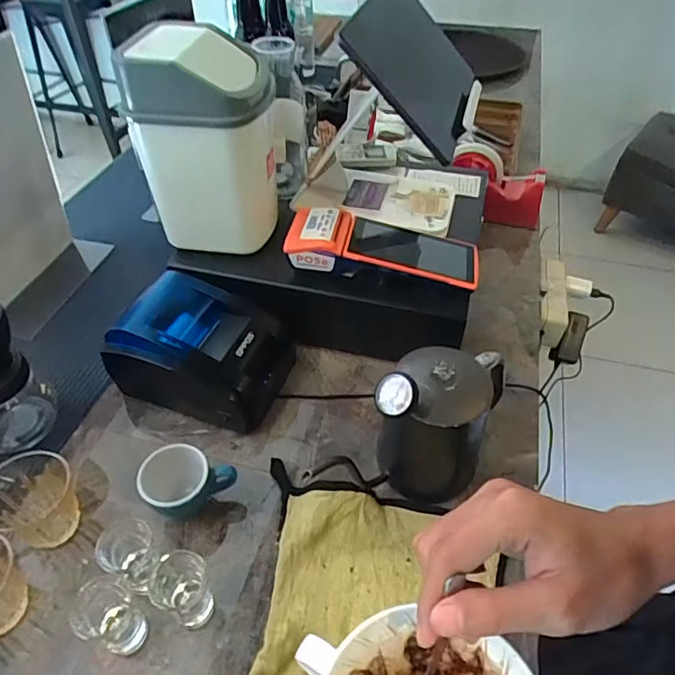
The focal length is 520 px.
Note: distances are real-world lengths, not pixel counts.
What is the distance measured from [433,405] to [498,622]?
21.0 centimetres

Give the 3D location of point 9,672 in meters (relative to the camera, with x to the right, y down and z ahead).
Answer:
(-0.267, 0.272, 0.424)

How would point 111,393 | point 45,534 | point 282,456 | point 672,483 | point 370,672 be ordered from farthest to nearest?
point 672,483, point 111,393, point 282,456, point 45,534, point 370,672

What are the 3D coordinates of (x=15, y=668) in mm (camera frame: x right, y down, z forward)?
(-263, 270, 427)

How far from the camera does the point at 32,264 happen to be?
703 mm

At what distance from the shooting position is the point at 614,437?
6.142 ft

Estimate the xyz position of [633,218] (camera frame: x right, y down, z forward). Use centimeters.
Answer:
(130.1, -52.3, 230.2)

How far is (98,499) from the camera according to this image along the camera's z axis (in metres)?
0.519

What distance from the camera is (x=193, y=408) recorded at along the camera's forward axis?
1.879 ft

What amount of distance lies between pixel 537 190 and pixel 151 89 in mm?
602

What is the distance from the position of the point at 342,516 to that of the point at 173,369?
8.94 inches

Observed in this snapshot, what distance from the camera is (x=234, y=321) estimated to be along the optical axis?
601 mm

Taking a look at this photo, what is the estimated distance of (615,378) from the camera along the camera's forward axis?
1.900 m

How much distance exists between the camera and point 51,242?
0.736 metres

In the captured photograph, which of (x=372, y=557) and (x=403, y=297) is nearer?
(x=372, y=557)

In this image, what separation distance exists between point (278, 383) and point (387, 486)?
17.4cm

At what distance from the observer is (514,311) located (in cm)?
72.3

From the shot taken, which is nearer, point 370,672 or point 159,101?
point 370,672

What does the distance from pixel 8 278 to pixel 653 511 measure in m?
0.732

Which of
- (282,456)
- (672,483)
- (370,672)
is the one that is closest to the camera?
(370,672)

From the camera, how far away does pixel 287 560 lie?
0.468 metres

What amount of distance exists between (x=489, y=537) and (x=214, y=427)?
39.0 centimetres

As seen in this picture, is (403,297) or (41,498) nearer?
(41,498)
